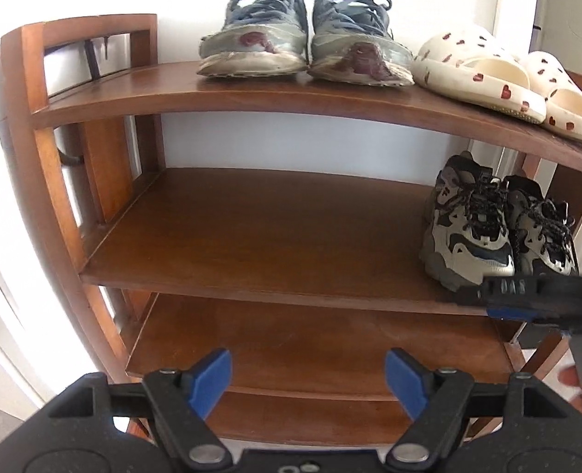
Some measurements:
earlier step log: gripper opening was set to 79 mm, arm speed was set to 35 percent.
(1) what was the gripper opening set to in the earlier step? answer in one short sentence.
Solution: the gripper opening was set to 79 mm.
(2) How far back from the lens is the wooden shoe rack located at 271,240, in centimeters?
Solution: 40.7 centimetres
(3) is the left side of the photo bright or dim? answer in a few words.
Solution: very bright, almost washed out
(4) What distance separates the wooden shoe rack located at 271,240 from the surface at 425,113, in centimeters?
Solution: 23.3 centimetres
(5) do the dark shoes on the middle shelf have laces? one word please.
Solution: yes
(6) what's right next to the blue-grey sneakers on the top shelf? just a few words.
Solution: cream clogs with red spots
